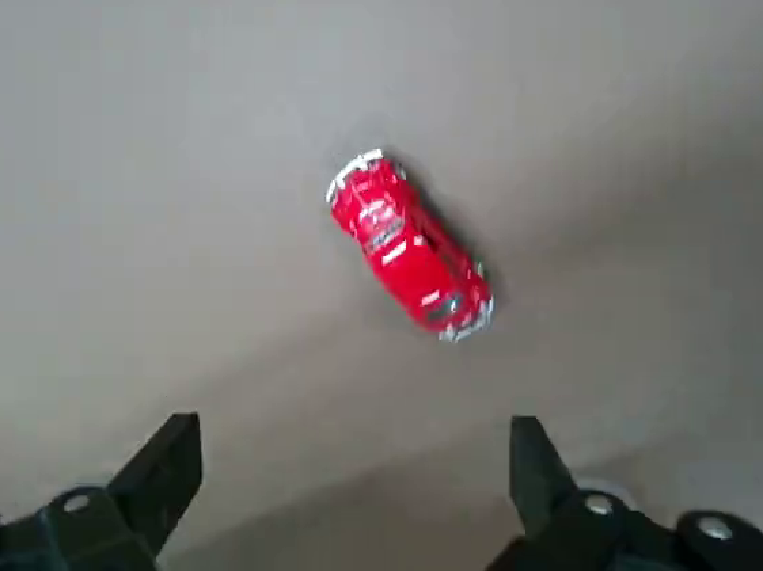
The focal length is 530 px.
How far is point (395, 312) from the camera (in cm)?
32.9
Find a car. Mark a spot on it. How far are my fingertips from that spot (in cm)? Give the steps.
Where the fingertips would meet: pixel (358, 423), depth: about 15.6 cm
Car: pixel (433, 278), depth: about 29.1 cm
Ahead = object depth - fingertip depth = 29.1 - 15.6 = 13.5 cm
Right of the fingertips: about 3.4 cm
Down from the fingertips: about -3.6 cm
Straight-line distance = sqrt(ahead^2 + right^2 + down^2) = sqrt(13.5^2 + 3.4^2 + (-3.6)^2) = 14.4 cm
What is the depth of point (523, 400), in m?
0.325
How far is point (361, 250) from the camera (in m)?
0.323
